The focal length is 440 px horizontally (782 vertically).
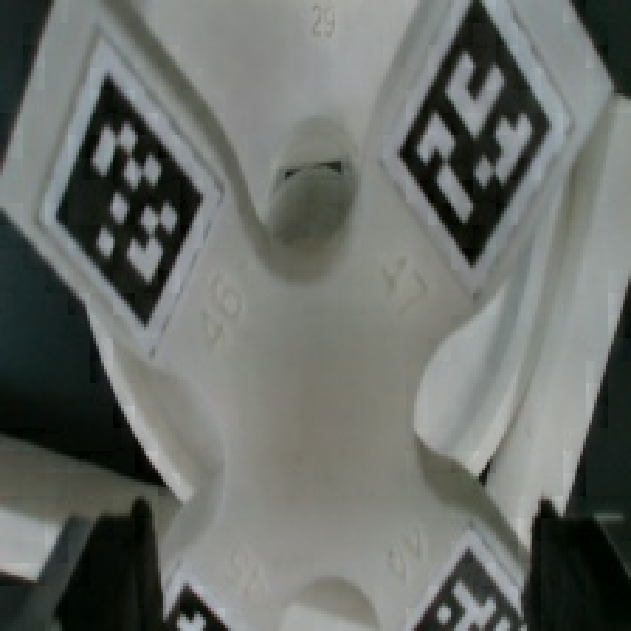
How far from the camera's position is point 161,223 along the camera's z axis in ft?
0.28

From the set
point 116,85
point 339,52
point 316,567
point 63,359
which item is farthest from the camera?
point 63,359

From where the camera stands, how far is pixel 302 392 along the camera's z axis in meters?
0.09

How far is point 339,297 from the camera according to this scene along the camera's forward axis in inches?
3.51

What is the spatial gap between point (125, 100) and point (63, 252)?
0.072 ft

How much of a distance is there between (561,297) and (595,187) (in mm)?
28

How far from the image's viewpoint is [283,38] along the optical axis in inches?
7.15

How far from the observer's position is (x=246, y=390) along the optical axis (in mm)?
93

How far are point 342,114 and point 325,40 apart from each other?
0.059 feet

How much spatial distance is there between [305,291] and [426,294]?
0.080 feet

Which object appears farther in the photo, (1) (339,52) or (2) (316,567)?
(1) (339,52)

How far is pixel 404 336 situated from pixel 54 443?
0.20 metres

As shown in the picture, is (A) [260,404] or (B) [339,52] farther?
(B) [339,52]

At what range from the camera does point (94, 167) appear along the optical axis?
0.08m

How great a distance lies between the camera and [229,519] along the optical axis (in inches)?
3.91

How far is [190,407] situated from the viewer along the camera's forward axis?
0.22 m

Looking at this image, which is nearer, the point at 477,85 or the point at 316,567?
the point at 477,85

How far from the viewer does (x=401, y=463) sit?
0.10 m

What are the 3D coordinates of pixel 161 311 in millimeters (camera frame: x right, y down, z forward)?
(-32, 0, 89)

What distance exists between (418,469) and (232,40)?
0.427 ft

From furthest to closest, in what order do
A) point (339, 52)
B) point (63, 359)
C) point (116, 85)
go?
point (63, 359) > point (339, 52) > point (116, 85)

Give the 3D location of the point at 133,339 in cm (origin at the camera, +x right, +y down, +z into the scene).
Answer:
(-3.8, 0.3, 9.1)

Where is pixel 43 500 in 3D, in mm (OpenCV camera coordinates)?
(-128, 50, 207)
